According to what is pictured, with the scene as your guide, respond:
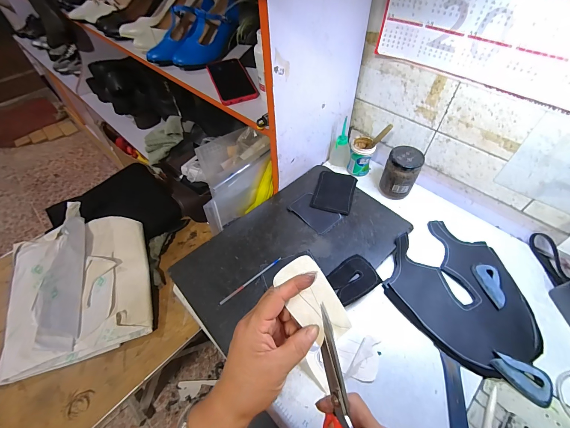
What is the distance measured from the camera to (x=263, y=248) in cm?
50.8

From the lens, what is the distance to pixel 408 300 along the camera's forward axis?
1.482ft

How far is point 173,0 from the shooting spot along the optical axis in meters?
0.750

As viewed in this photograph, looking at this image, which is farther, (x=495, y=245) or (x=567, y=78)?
(x=495, y=245)

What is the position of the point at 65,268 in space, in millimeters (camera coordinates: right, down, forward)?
(-552, 138, 675)

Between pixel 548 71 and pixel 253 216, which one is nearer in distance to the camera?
pixel 548 71

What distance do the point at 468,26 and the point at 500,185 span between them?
0.915 ft

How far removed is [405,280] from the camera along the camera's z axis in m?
0.470

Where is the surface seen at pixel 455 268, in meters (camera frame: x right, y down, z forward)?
(0.306, 0.098, 0.481)

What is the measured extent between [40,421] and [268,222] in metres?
0.641

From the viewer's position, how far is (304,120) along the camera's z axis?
0.522 m

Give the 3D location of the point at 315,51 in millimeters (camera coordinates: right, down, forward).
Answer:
(49, -264, 436)

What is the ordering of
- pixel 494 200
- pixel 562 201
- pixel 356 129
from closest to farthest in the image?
pixel 562 201 → pixel 494 200 → pixel 356 129

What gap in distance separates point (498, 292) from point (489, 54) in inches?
14.72

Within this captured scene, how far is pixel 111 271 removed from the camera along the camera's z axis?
0.725 metres

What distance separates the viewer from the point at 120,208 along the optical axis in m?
0.763

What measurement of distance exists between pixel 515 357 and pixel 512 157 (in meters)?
0.319

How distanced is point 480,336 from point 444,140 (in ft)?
1.161

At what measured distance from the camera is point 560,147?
0.407 m

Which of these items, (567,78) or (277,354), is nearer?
(277,354)

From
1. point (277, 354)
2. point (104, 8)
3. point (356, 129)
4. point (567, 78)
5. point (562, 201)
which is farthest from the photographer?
point (104, 8)

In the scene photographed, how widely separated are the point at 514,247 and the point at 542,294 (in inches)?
3.70

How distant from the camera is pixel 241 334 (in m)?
0.231
